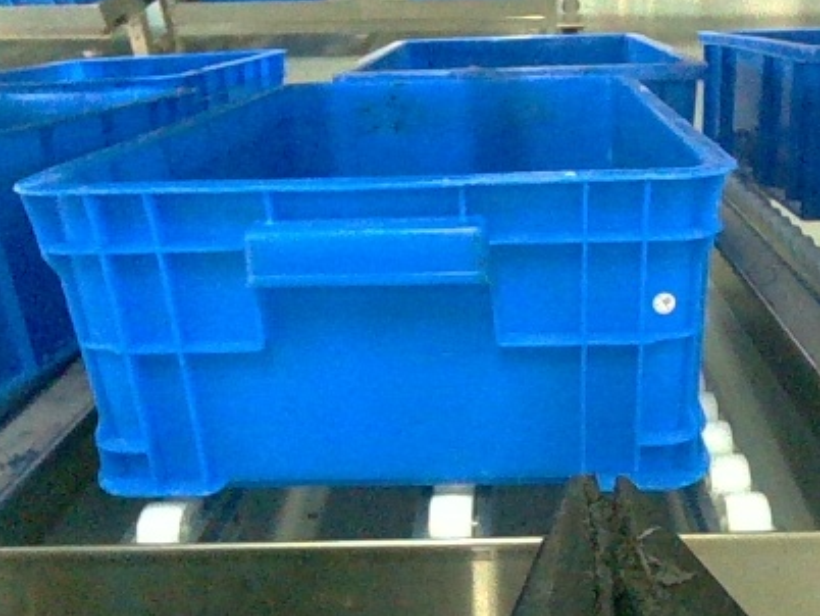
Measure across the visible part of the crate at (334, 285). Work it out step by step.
Real size ≈ 29.5 cm
Endpoints: (66, 291), (704, 278)
Size in pixels = √((704 - 66)² + (291 - 278)²) = 638 px
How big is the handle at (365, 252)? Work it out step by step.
Real size ≈ 10.2 cm
Endpoints: (247, 252), (486, 252)
Size in pixels = 486 - 247 = 239 px
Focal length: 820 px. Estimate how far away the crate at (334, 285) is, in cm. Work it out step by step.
Depth = focal length × real size / size in pixels = 820 × 29.5 / 638 = 37.9 cm
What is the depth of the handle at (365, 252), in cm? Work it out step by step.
Depth = focal length × real size / size in pixels = 820 × 10.2 / 239 = 35.0 cm
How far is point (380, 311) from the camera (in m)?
0.373
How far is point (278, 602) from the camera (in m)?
0.355
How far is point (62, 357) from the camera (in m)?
0.579
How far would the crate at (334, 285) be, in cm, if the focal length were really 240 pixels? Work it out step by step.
Depth = focal length × real size / size in pixels = 240 × 29.5 / 638 = 11.1 cm
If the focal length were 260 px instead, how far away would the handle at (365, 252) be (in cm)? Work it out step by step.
Depth = focal length × real size / size in pixels = 260 × 10.2 / 239 = 11.1 cm
